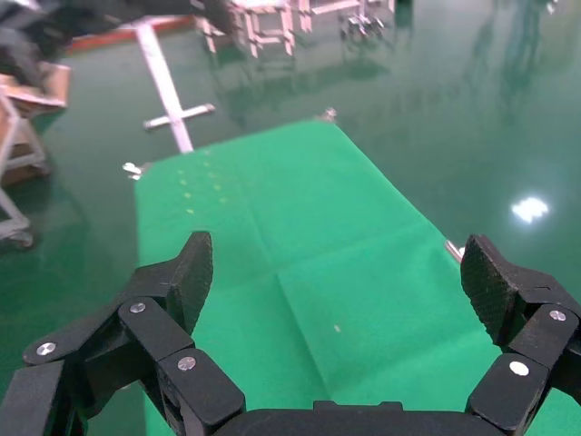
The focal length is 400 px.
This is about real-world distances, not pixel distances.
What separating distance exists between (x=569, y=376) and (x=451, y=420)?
0.050 metres

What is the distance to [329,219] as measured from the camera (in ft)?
2.706

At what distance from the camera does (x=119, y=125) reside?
8.412 ft

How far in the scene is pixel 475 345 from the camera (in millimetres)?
558

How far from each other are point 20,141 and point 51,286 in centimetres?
98.8

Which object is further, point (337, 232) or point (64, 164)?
point (64, 164)

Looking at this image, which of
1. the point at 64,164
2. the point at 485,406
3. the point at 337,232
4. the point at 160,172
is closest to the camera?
the point at 485,406

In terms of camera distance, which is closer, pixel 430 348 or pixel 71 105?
pixel 430 348

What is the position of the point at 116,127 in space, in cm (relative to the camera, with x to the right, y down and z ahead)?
(-108.7, -56.7, 255.3)

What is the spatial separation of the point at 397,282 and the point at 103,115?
2607 mm

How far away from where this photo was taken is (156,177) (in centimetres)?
107.2

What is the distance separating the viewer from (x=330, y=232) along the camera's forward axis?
0.797 meters

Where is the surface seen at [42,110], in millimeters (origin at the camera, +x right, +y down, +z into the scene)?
(-1753, -762, 2904)

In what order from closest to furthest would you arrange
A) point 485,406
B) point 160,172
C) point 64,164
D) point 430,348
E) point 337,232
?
point 485,406 < point 430,348 < point 337,232 < point 160,172 < point 64,164

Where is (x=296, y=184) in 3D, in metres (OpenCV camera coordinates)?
(0.015, -0.077, 0.928)

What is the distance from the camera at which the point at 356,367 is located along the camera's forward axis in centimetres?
57.6

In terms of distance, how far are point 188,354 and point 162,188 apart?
99.6 centimetres

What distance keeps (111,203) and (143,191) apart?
1037 millimetres

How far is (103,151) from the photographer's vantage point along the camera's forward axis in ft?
7.733

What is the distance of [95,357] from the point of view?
0.307 ft

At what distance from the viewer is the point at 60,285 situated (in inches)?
63.39

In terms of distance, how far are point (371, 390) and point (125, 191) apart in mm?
1775

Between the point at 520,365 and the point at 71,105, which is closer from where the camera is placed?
the point at 520,365
